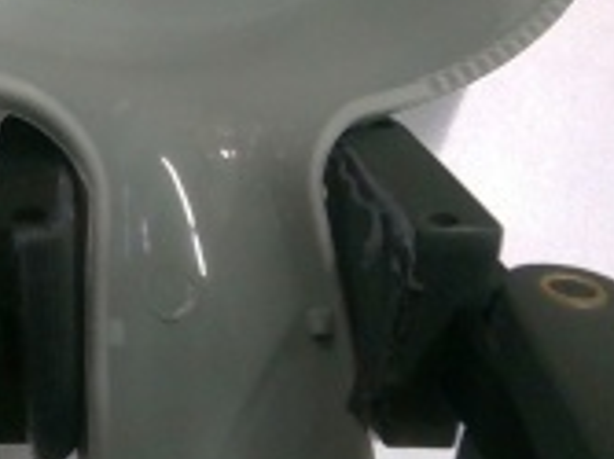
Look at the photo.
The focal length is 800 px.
<question>How far is pixel (501, 38) located from pixel (542, 23)? Measure in centimeters.</question>
<answer>0.6</answer>
<question>ok so pixel (314, 222) and pixel (531, 159), which one is further away from the camera in this shot</question>
<answer>pixel (531, 159)</answer>
<question>which one is more distant pixel (501, 38) or pixel (64, 255)</question>
<answer>pixel (501, 38)</answer>
<question>For this image, is the camera closer to pixel (542, 23) or not, when compared with pixel (553, 398)? Write 1 for yes and 0 for no.</question>
<answer>0</answer>
<question>pixel (71, 310) further than 18 cm from cam
Write 1 for yes and 0 for no.</question>
<answer>0</answer>
